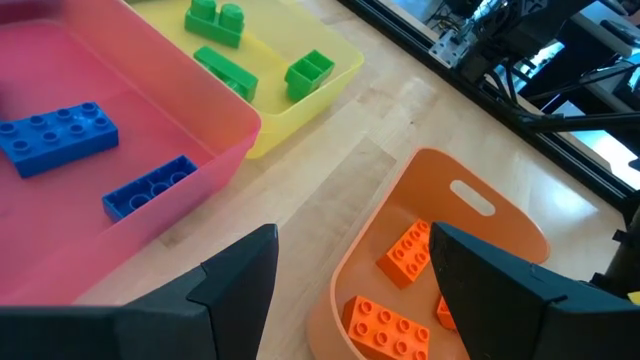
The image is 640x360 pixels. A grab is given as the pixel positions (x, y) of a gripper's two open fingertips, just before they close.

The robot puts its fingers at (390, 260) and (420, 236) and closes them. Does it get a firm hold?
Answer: No

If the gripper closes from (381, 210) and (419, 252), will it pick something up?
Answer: No

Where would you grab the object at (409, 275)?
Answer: [[384, 233], [426, 276]]

